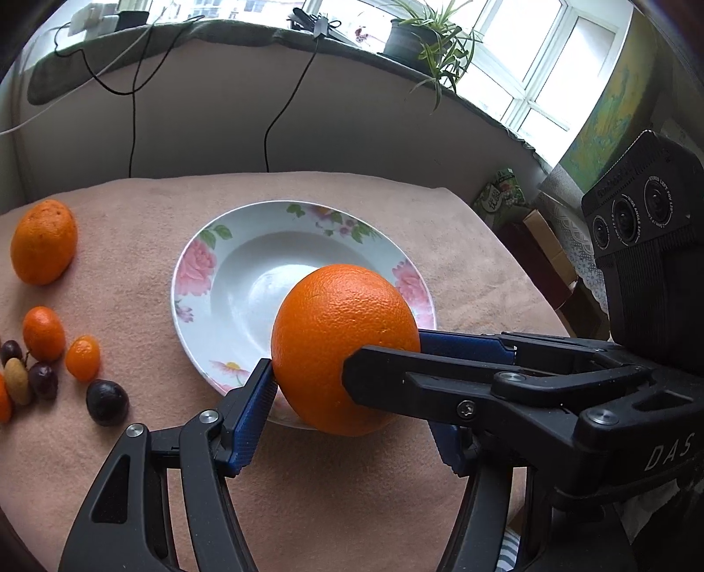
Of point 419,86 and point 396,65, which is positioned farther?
point 419,86

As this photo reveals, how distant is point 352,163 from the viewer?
1.613ft

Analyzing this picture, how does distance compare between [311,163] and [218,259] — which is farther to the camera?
[311,163]

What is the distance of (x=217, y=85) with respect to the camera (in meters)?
0.267

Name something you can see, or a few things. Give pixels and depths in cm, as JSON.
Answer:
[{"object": "flowered plate", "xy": [193, 264], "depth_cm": 15.1}, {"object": "peach cloth", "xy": [352, 484], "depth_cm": 12.2}, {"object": "large orange", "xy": [345, 348], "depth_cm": 8.8}]

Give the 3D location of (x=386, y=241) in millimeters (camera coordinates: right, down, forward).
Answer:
(33, -43, 223)

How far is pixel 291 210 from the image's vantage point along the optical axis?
0.213 m

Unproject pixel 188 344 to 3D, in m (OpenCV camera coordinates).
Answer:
(-0.079, 0.026, 0.116)

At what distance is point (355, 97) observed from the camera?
0.378 m

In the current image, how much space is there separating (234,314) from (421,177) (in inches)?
23.43

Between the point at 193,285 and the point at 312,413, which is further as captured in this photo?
the point at 193,285

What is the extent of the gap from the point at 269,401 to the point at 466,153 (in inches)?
28.66

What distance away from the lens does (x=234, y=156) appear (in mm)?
372

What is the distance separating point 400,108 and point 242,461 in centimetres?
56.1

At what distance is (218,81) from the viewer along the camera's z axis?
0.864ft

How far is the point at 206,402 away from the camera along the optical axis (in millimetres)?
126

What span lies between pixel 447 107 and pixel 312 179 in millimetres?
398

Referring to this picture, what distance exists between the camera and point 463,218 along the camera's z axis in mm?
402
